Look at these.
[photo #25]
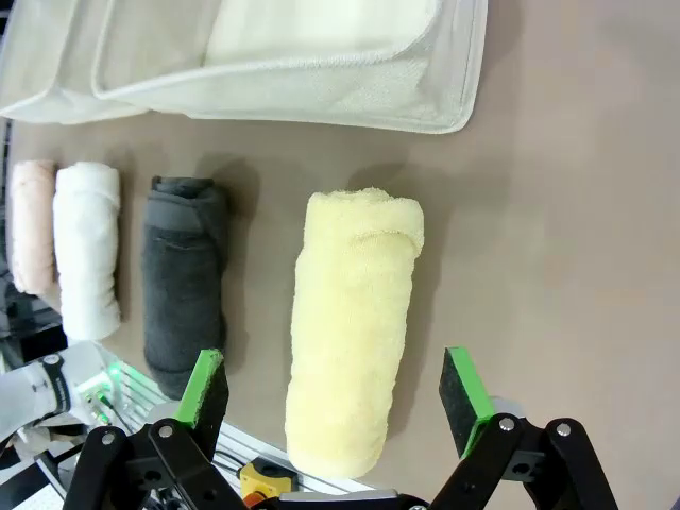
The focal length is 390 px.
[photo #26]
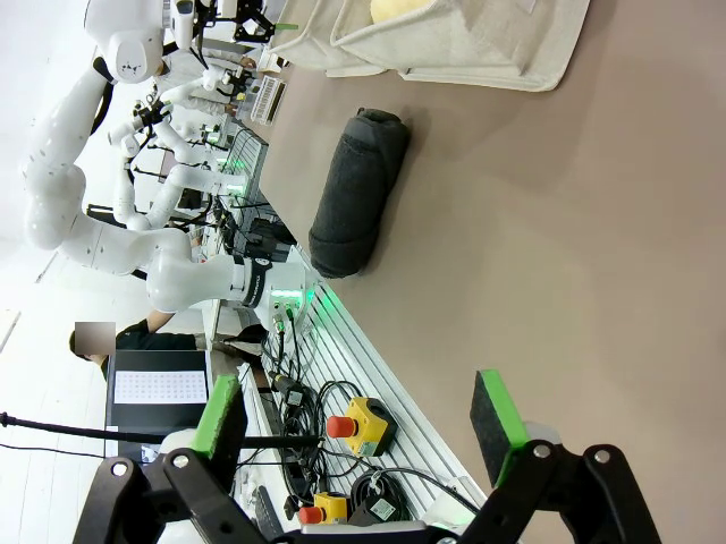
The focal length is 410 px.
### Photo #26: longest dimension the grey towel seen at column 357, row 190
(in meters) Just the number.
0.212

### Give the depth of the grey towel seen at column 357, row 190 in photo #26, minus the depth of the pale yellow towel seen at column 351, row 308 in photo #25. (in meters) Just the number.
0.237

